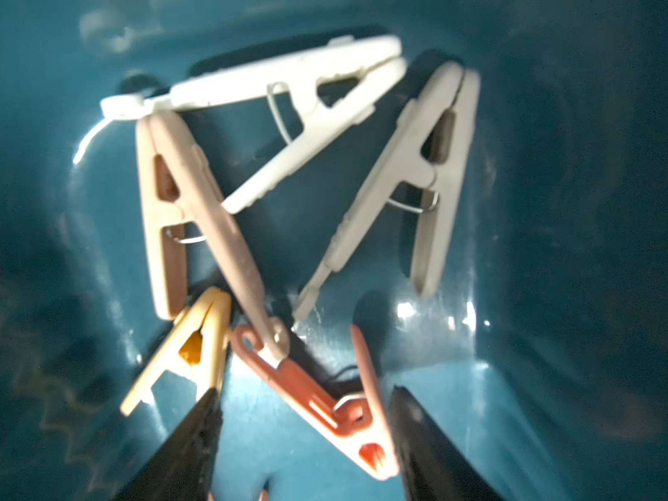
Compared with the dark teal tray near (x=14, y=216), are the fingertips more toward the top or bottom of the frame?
bottom
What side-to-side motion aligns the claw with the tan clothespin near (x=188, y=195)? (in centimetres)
3 centimetres left
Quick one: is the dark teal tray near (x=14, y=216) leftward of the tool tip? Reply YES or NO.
YES
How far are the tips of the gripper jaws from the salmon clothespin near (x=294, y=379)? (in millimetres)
8 millimetres
